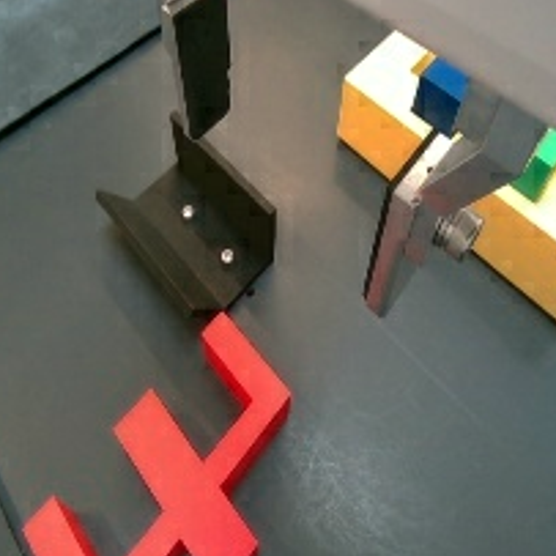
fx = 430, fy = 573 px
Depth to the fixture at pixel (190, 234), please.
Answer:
0.361 m, roughly.
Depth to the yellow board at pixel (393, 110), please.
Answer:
0.362 m, roughly.
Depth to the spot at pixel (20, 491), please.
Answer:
0.275 m, roughly.
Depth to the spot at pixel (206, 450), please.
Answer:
0.291 m, roughly.
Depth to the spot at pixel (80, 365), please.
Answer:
0.314 m, roughly.
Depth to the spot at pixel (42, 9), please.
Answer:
0.422 m, roughly.
